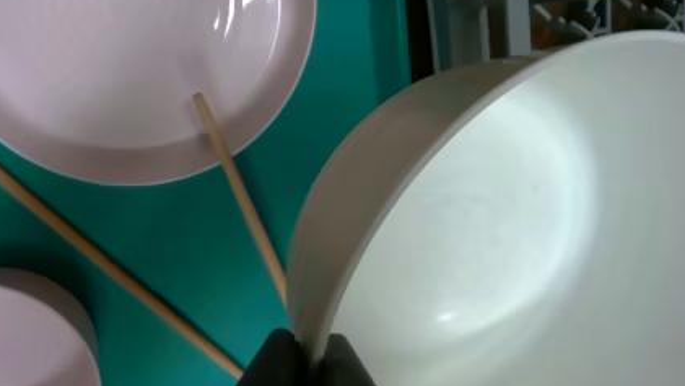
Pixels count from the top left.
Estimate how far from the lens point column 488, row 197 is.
13.2 cm.
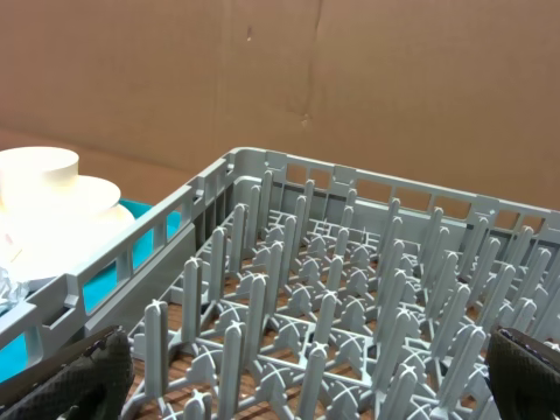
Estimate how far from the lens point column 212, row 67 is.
59.7 cm.
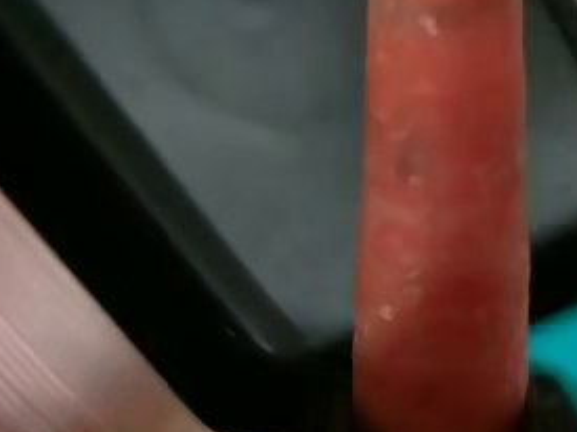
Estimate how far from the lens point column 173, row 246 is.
28.3 cm.
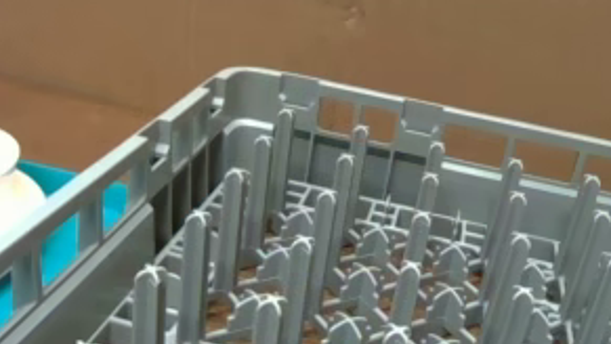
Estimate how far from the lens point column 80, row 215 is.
33.3 cm.
